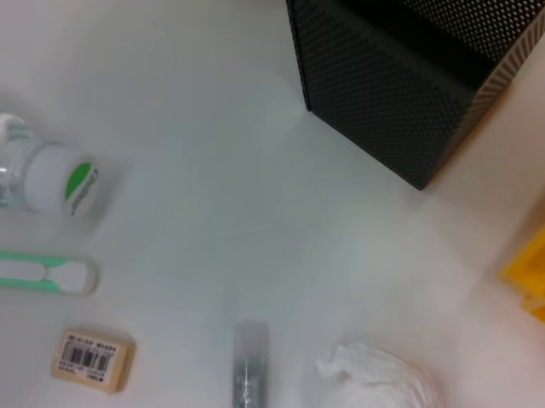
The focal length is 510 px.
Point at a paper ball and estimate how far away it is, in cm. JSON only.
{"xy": [375, 374], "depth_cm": 21.8}
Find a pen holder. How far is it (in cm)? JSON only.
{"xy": [400, 94], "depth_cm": 17.4}
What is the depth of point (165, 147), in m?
0.266
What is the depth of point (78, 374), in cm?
23.4
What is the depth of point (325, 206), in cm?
24.6
